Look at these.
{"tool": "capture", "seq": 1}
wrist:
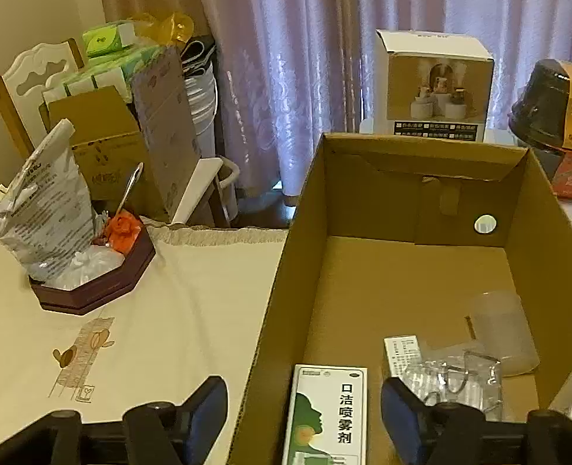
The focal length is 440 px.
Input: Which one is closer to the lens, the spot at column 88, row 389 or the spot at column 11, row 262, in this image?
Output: the spot at column 88, row 389
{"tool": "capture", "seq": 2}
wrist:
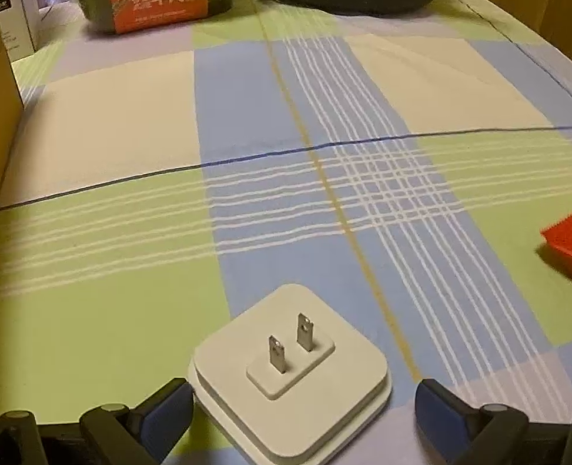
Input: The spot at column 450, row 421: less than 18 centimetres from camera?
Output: yes
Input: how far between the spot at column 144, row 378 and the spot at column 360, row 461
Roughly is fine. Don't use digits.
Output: nine centimetres
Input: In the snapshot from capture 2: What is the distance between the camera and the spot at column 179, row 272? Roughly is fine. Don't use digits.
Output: twenty-one centimetres
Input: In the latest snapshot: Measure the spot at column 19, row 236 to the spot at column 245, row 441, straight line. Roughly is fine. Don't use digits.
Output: eighteen centimetres
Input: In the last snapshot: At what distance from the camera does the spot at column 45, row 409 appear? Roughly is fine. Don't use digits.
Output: sixteen centimetres
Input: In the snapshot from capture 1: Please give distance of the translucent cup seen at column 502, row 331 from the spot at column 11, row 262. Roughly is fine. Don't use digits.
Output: one hundred twelve centimetres
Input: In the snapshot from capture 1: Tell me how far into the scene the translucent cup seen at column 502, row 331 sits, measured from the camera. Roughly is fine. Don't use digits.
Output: thirty-five centimetres
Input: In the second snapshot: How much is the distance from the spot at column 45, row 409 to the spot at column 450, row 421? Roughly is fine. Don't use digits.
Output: sixteen centimetres
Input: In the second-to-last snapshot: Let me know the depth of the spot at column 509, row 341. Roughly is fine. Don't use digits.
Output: thirty-three centimetres
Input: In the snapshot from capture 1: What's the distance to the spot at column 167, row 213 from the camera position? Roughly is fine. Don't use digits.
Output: one hundred ten centimetres
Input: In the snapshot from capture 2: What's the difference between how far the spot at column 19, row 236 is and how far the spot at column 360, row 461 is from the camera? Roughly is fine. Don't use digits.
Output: eight centimetres
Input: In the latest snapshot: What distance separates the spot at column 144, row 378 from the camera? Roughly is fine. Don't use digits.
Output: seventeen centimetres
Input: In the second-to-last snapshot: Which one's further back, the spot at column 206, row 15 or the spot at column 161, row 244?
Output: the spot at column 206, row 15
